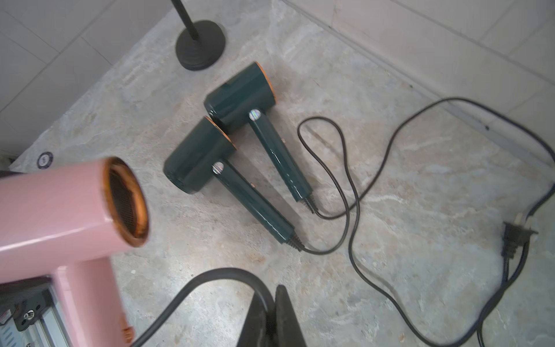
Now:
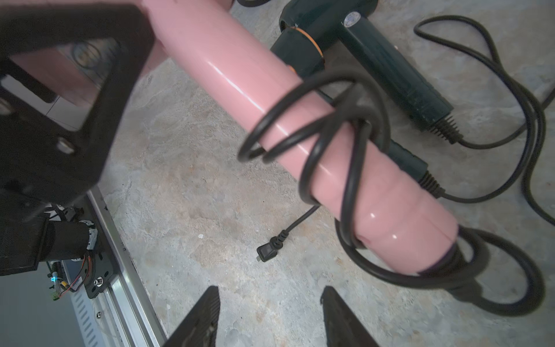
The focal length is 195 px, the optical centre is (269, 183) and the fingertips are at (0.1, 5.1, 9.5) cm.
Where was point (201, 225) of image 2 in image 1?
[134, 262]
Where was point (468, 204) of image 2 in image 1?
[320, 255]
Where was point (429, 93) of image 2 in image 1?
[300, 178]
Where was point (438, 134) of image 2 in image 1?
[306, 205]
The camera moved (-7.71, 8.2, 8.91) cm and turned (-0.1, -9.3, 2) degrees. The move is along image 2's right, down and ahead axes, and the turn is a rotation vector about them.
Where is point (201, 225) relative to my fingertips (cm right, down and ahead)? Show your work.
Match in image 1: (134, 262)
Lens distortion: small, but non-square pixels can throw off triangulation
Estimated depth ≈ 31.2 cm
Right of the camera ≈ -10.8 cm
Down from the camera ≈ 6.1 cm
Offset = (right, down, depth) - fingertips = (-10.8, 6.1, 31.2) - (0.1, 5.1, 9.5) = (-10.9, 1.0, 21.7) cm
Between the fingers? no
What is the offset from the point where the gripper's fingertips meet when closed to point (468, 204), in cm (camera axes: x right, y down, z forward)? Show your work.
Match in image 1: (320, 255)
Lens distortion: small
With the camera's turn undone = (320, 255) rotated by (0.1, 9.3, -2) degrees = (358, 256)
Shift in x = 358 - 468 = -110 px
Pixels from centre = 358 - 269 = 89 px
Depth = (focal length * move right - pixels from centre * move ahead) / shift = (195 * (-7.71) - 89 * 8.91) / (-110) = (-1503.45 - 792.99) / (-110) = -2296.44 / (-110) = 20.9 cm
Right of the camera ≈ 21.5 cm
Down from the camera ≈ 2.0 cm
Offset = (right, down, depth) - fingertips = (21.5, 2.0, 20.9) - (0.1, 5.1, 9.5) = (21.4, -3.1, 11.4) cm
Between the fingers? no
